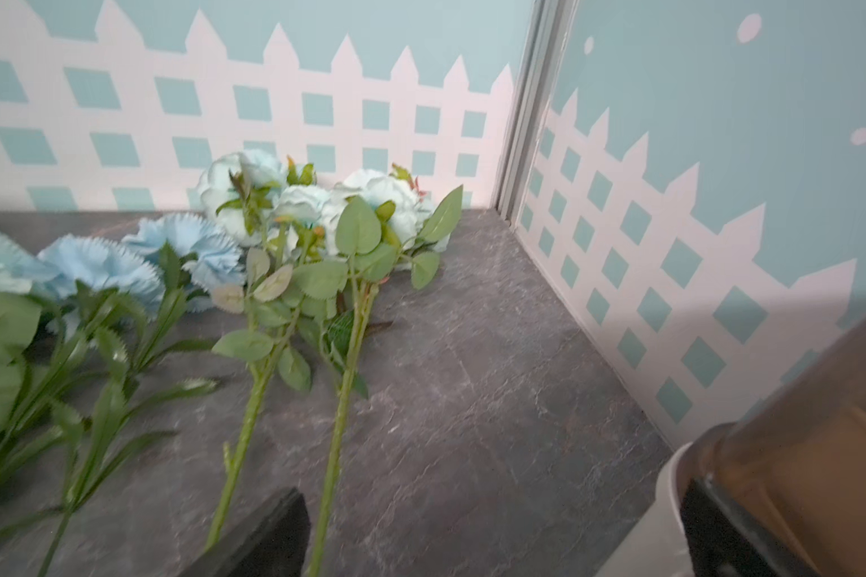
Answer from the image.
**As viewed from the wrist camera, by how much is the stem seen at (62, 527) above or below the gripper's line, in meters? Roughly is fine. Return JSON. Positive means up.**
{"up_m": -0.07}

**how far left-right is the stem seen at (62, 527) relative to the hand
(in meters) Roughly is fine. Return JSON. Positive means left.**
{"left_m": 0.19}

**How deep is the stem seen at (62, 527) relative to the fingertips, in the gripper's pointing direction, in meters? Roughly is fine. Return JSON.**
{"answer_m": 0.05}

